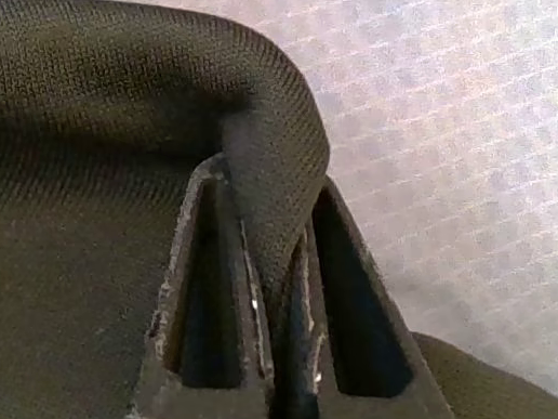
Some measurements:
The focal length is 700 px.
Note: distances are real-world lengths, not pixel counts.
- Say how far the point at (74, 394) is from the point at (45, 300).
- 0.8 inches
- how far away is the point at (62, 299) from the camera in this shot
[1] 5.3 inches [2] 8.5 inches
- 1
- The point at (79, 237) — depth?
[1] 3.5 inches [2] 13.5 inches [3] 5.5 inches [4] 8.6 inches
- 3
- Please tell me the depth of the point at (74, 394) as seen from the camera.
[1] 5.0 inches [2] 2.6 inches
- 1
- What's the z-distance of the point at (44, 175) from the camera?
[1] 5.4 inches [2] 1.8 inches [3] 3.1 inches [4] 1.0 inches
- 1
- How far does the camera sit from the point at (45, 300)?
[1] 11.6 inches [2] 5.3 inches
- 2
